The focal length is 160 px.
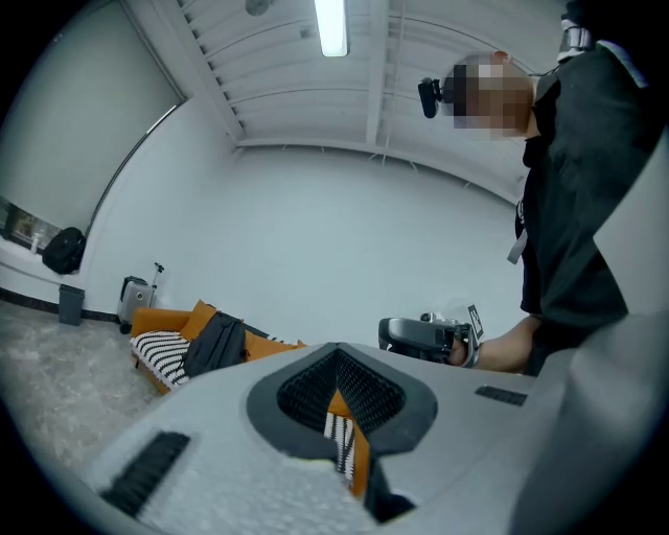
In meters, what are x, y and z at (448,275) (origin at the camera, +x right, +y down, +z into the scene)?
(1.020, 0.065, 1.248)

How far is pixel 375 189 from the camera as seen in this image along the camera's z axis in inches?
60.37

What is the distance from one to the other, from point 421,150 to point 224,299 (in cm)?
257.2

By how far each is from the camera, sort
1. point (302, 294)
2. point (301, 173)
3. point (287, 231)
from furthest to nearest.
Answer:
point (301, 173), point (287, 231), point (302, 294)

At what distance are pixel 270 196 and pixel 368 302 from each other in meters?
1.511

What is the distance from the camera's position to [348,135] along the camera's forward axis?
1504 mm

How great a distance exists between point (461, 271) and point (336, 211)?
1.332m

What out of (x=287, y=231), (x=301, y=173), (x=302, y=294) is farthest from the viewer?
(x=301, y=173)

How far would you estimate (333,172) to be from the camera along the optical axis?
1630 mm

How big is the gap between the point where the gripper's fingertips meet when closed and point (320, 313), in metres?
1.168

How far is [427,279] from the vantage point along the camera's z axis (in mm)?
1253

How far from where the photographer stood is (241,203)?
160.7cm

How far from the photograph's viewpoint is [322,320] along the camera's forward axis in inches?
47.71

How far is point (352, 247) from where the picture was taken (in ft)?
4.520

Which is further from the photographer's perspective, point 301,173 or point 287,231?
point 301,173

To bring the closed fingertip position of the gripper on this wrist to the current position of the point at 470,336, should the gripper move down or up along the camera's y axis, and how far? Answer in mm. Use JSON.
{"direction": "down", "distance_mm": 44}

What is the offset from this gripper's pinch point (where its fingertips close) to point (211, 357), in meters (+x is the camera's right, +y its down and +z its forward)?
(-0.714, 0.458, 0.576)

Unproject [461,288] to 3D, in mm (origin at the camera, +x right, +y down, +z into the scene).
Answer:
(1138, 188, 1204)

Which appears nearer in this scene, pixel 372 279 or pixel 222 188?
pixel 372 279

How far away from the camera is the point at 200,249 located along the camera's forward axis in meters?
1.454

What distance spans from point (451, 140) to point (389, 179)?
2.722 ft

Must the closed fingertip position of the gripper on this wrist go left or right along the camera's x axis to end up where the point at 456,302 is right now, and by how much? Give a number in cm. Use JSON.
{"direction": "right", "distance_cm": 97.2}

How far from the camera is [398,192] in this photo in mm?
1507

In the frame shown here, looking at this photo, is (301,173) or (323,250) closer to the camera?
(323,250)

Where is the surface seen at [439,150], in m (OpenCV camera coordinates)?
(1.170, -1.329, 1.346)

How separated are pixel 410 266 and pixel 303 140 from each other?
1871 millimetres

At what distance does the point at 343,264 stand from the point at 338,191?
31.74 inches
